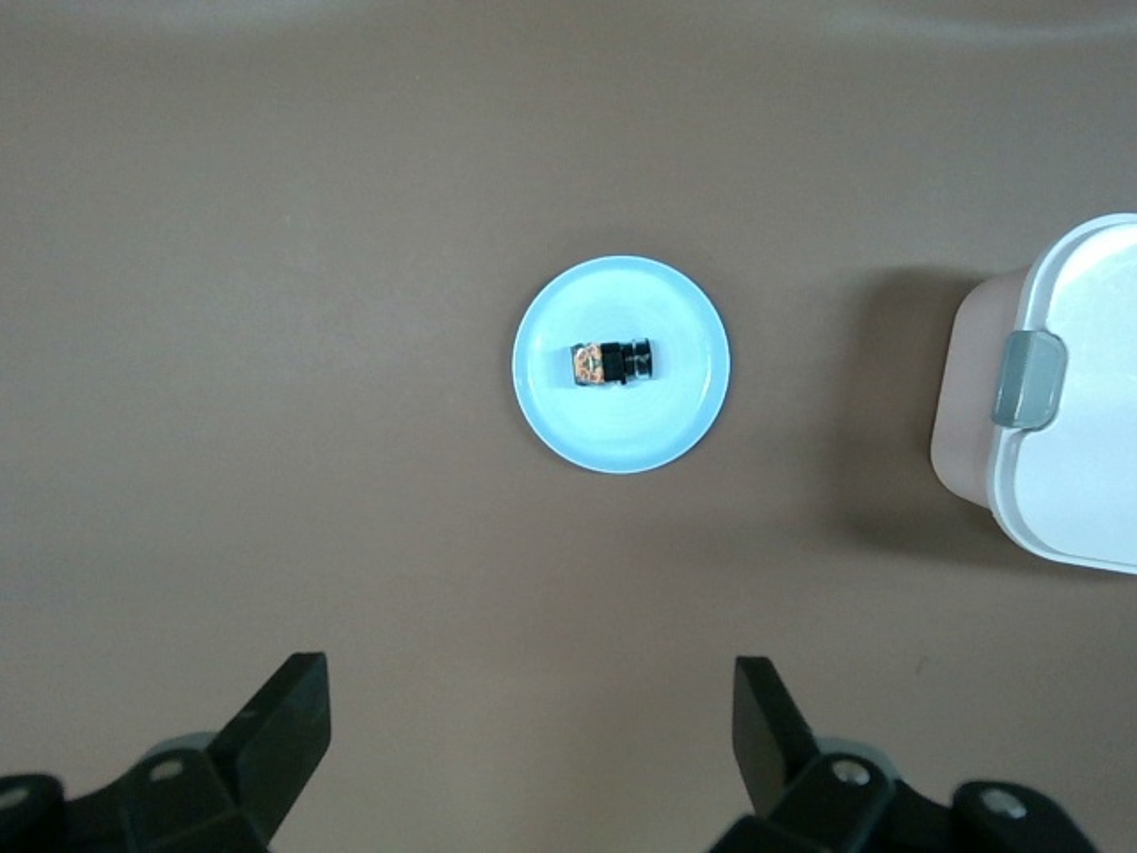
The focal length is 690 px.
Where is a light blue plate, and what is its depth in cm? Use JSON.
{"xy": [629, 427], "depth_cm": 61.0}
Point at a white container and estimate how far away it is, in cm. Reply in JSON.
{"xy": [1036, 418], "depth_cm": 45.6}
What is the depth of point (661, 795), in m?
0.646
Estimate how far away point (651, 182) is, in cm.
59.6
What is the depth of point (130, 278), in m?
0.601
